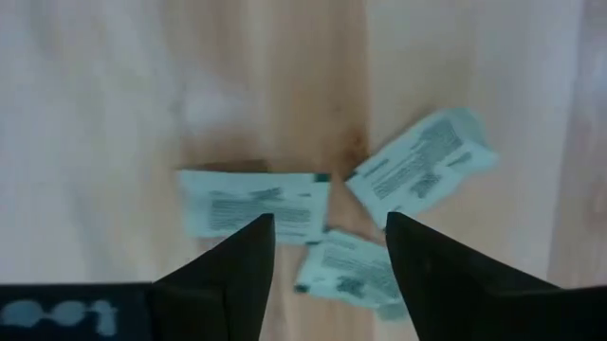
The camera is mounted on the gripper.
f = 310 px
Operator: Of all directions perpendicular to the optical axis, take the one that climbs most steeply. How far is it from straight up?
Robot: 77°
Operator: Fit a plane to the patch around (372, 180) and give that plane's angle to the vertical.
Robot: 84°
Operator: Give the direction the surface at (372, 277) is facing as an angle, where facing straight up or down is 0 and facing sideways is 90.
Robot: 2°
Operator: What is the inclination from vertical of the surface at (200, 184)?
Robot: 81°
